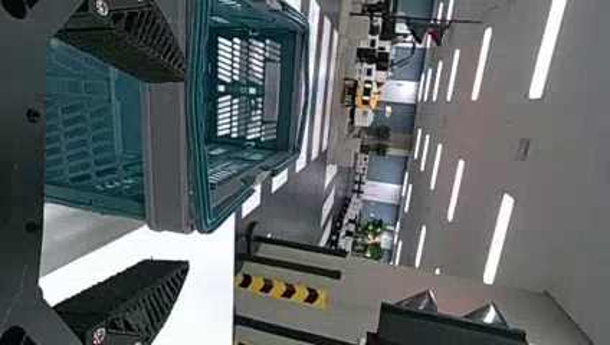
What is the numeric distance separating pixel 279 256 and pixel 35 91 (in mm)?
3126

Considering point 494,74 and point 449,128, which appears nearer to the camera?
point 494,74

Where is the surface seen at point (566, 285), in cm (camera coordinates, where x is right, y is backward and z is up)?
(215.3, -255.1, -94.5)

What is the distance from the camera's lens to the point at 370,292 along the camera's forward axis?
259.7 centimetres

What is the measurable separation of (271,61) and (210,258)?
1.227 ft

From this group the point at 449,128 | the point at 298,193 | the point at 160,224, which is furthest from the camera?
the point at 449,128

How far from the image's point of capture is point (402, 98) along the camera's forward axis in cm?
1078.4

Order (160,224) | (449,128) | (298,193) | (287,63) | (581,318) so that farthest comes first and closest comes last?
(449,128)
(298,193)
(581,318)
(287,63)
(160,224)

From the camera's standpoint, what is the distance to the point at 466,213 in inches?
207.87

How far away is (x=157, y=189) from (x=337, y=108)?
6.691 metres

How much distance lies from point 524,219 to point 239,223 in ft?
9.960

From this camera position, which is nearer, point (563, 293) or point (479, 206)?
point (563, 293)

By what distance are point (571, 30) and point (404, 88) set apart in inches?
310.10

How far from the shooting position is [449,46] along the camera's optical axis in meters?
8.435

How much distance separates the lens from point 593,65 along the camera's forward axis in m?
2.631

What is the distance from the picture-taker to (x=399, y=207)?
36.681 ft

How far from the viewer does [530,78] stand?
372.4 cm

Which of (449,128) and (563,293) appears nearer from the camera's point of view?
(563,293)

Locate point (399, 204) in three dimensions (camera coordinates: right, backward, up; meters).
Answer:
(3.374, -11.192, -1.214)

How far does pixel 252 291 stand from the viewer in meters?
2.608

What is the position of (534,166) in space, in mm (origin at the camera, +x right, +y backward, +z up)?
(2462, -3320, 55)

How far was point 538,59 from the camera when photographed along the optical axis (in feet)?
11.429

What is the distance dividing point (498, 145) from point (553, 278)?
2178 millimetres
